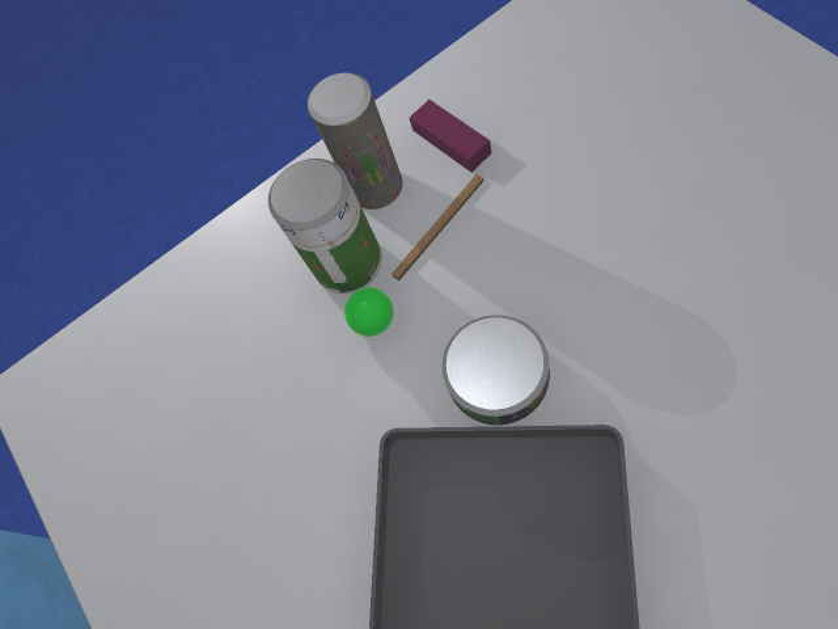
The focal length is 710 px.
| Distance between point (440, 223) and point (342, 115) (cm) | 14 |
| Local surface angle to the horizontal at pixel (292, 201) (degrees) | 0 |
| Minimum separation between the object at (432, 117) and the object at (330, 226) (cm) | 11 |
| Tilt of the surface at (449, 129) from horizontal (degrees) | 0 |
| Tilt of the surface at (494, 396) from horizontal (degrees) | 0 |
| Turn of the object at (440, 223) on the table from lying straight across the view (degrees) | 51 |
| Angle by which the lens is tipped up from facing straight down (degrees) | 26 |
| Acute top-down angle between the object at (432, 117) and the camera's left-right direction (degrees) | 46 |
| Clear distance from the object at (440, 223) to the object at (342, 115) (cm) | 5 |
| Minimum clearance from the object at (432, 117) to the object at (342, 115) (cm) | 4 |
